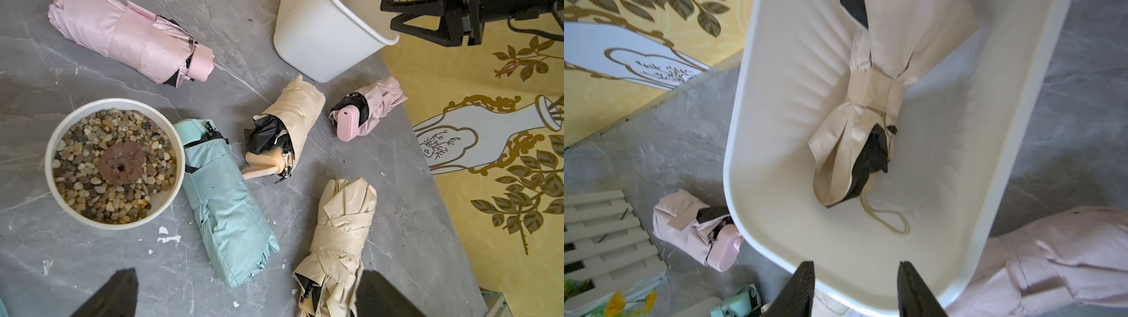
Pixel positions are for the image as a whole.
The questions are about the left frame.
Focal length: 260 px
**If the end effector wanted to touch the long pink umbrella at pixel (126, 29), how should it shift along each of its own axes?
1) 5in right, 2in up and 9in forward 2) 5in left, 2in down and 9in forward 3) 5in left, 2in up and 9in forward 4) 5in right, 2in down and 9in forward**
3

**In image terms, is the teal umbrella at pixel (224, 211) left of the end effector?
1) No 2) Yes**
2

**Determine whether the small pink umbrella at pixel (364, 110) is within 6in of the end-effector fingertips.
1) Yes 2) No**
2

